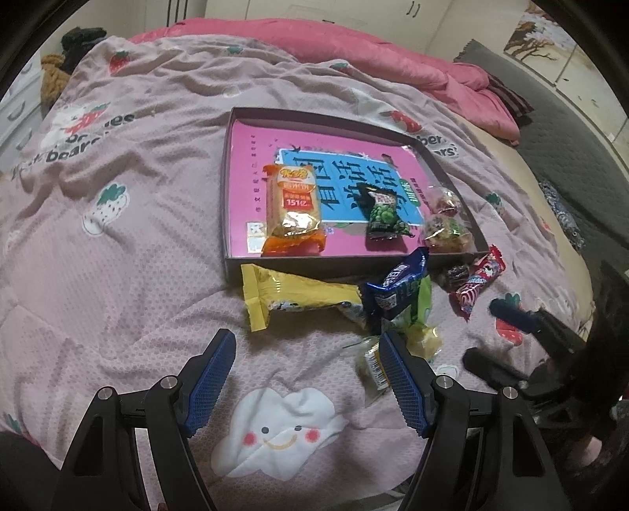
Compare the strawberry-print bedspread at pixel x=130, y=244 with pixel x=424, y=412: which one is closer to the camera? pixel x=424, y=412
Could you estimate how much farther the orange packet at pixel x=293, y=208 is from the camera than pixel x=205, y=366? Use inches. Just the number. 4.3
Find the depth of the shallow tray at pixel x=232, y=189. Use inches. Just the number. 8.4
